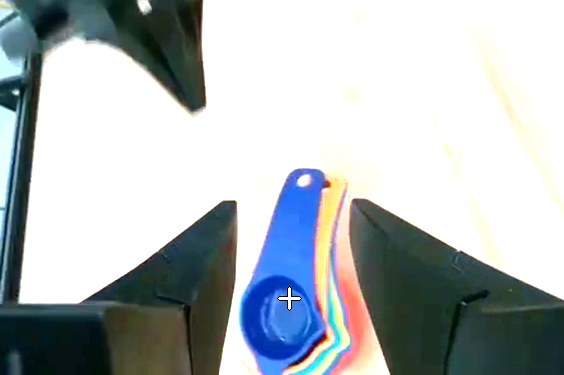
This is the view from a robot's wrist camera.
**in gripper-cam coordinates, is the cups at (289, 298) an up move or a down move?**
In the picture, down.

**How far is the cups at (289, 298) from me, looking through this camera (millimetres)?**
It's 265 millimetres away.

